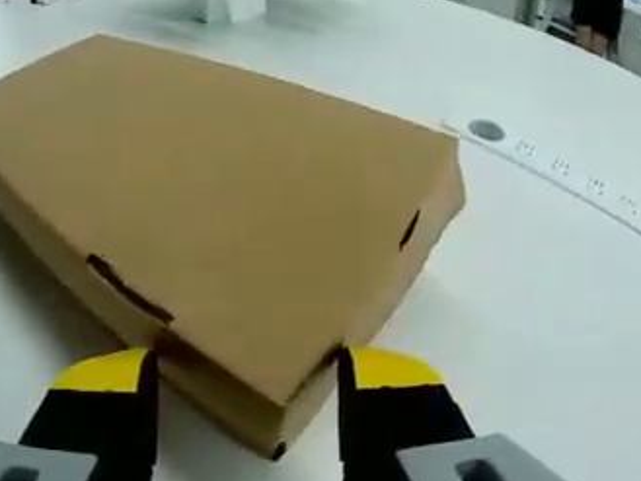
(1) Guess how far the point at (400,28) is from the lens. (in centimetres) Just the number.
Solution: 61.4
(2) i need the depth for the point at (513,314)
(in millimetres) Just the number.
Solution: 234
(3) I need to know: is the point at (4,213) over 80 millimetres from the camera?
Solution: Yes.
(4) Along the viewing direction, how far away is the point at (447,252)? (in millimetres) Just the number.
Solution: 268
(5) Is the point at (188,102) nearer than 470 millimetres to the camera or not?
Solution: Yes.
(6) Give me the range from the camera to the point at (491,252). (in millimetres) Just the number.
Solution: 271
